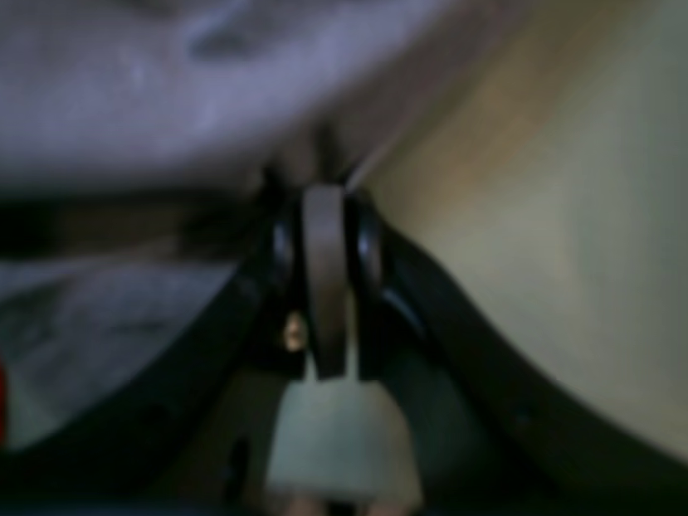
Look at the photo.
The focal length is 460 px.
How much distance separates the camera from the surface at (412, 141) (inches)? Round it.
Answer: 5 in.
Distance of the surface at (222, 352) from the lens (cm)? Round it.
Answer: 7 cm.
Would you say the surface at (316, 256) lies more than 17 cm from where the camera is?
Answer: No.
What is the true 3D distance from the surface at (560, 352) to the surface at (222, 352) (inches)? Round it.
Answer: 4 in.
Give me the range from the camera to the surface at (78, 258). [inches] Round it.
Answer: 6 in.
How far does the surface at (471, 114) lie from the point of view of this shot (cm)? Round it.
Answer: 13 cm.
